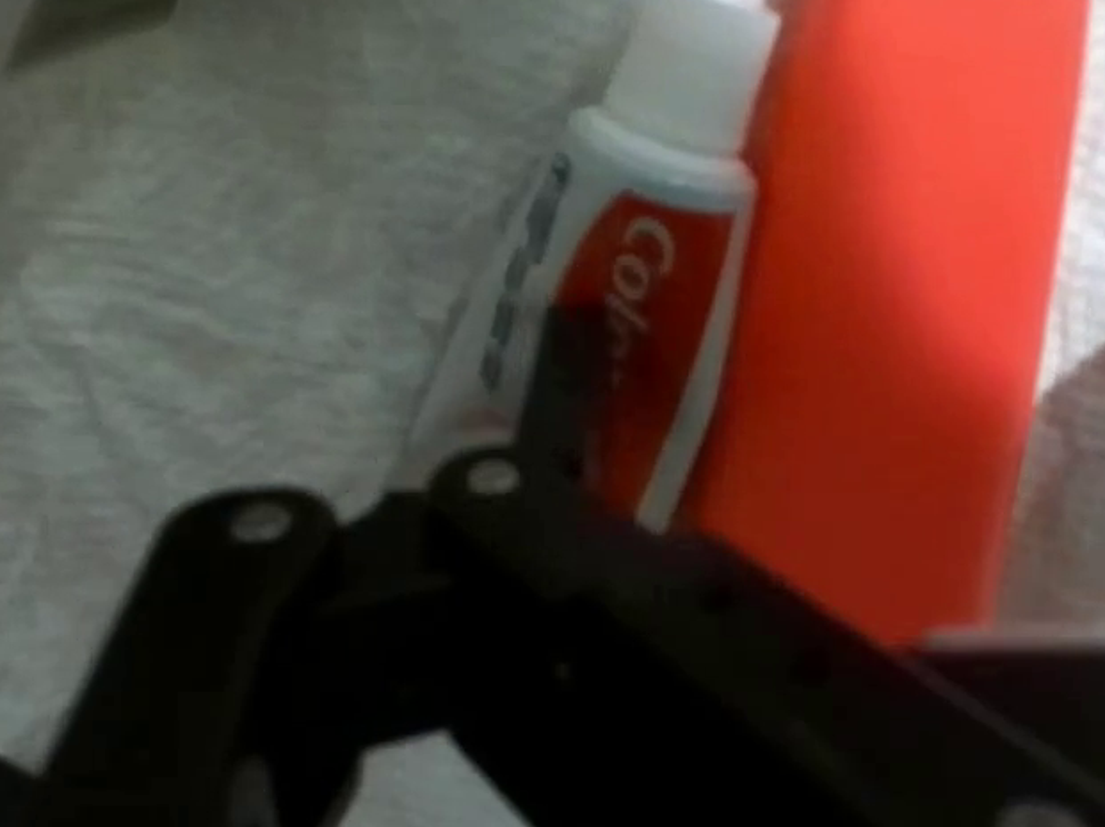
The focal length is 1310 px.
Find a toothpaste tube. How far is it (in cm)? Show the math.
Pixel: (627, 228)
Edge pixels: (509, 224), (735, 294)
Size in pixels = √((735 − 509)² + (294 − 224)²) = 237 px
True size ≈ 2.9 cm
Depth = focal length × true size ÷ size in pixels = 1310 × 2.9 ÷ 237 = 16.0 cm
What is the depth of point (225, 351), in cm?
17.6
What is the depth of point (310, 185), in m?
0.170
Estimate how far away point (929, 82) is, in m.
0.156
